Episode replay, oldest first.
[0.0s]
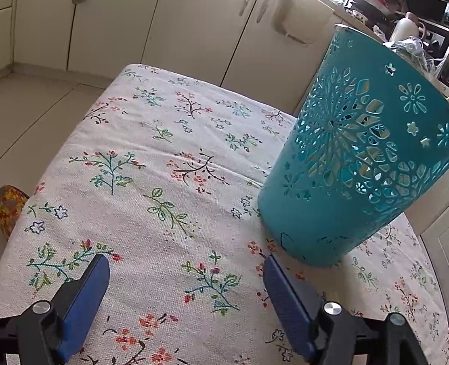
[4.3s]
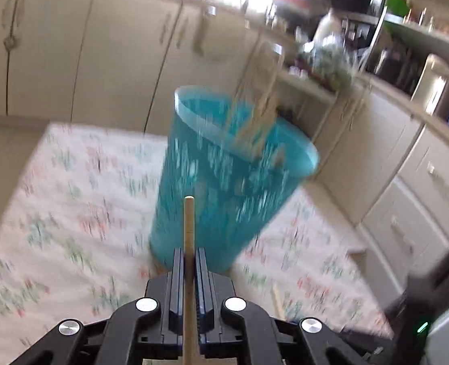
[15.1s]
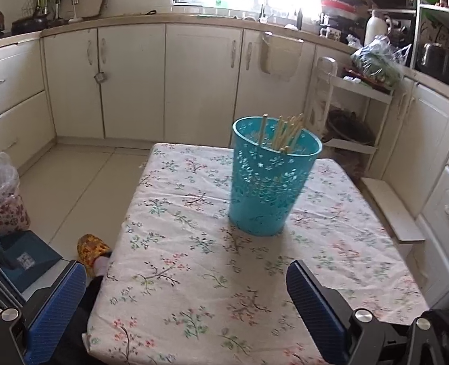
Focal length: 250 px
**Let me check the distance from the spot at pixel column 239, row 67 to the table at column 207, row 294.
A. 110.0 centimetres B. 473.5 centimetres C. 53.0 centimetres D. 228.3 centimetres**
A. 110.0 centimetres

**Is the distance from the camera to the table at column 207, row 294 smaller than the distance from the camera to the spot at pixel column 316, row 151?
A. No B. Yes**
B. Yes

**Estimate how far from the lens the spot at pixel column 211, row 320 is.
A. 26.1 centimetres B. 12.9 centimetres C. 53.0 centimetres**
A. 26.1 centimetres

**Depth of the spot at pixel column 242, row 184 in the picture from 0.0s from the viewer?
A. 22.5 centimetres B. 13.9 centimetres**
A. 22.5 centimetres

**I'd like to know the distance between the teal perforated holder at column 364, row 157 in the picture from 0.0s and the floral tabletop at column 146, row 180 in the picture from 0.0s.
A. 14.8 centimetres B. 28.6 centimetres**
A. 14.8 centimetres

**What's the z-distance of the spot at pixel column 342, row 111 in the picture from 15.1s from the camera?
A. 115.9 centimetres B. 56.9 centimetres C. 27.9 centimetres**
A. 115.9 centimetres

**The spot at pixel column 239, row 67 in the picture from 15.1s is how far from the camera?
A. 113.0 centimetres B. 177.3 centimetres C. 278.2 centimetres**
A. 113.0 centimetres

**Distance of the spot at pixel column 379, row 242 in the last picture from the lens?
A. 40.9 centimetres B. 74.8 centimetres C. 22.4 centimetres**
A. 40.9 centimetres

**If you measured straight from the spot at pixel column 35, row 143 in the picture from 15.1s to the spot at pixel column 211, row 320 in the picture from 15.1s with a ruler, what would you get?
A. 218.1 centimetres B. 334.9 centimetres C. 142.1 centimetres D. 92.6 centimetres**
C. 142.1 centimetres

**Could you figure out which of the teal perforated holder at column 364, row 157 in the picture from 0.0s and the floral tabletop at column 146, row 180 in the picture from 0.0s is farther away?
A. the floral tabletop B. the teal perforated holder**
A. the floral tabletop

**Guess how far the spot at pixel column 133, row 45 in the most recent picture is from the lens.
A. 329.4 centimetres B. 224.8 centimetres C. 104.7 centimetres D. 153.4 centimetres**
C. 104.7 centimetres

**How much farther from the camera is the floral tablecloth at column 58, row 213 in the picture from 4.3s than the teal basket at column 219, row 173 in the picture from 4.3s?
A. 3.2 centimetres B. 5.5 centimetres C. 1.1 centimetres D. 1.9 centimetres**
B. 5.5 centimetres

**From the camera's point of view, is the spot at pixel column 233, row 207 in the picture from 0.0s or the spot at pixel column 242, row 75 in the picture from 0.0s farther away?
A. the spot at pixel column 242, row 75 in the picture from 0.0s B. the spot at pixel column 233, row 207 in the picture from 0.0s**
A. the spot at pixel column 242, row 75 in the picture from 0.0s

